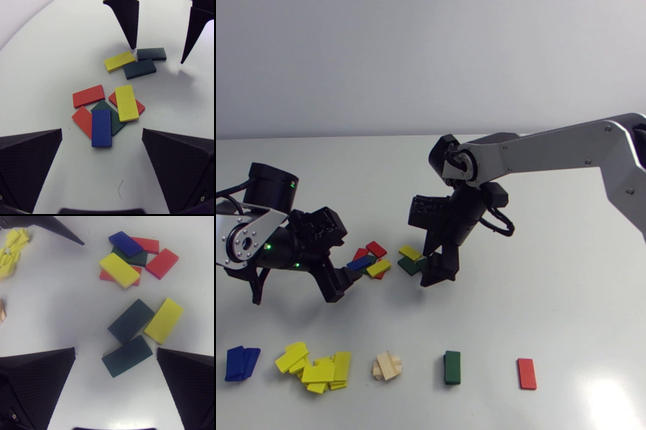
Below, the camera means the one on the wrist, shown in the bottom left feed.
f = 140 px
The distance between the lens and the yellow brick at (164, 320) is 12.2 cm.
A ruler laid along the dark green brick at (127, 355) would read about 4.2 cm.
